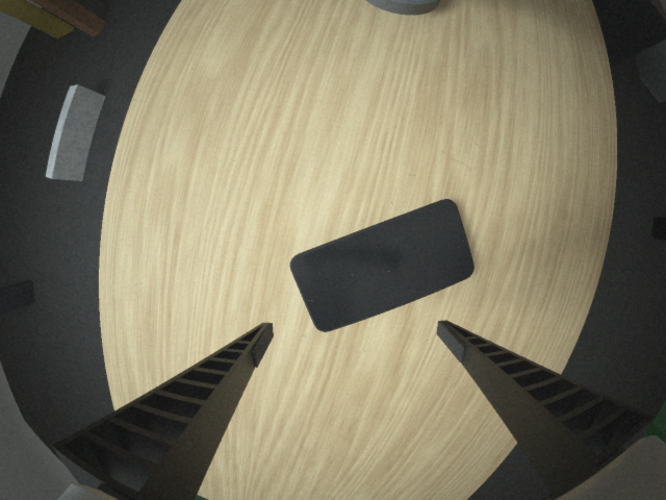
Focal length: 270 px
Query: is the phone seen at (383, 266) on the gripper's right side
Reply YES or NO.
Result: YES.
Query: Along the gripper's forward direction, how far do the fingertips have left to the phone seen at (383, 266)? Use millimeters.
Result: Approximately 80 millimeters.
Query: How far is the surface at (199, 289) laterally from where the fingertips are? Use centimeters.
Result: Best guess: 13.6 centimeters to the left.
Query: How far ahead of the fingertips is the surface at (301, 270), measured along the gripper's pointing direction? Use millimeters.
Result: About 83 millimeters.
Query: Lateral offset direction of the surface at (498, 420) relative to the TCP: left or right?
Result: Looks like right.
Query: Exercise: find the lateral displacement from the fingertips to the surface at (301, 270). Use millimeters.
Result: From here, 38 millimeters to the left.
